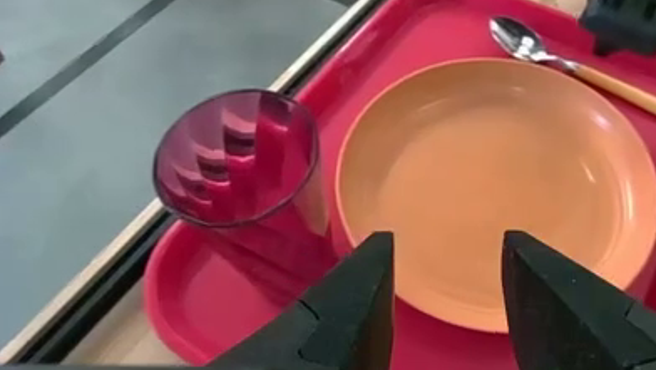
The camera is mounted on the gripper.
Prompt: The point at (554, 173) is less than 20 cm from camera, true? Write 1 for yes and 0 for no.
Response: 0

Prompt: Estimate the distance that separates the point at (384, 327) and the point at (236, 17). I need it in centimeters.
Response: Roughly 201.3 cm in a straight line.

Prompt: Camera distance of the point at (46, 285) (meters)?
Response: I'd estimate 1.522 m.

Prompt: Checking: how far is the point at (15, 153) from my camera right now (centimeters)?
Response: Depth: 179.5 cm.

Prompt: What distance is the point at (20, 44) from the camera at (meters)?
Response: I'd say 2.057 m.

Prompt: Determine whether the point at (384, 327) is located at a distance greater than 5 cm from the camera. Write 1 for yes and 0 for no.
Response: 1

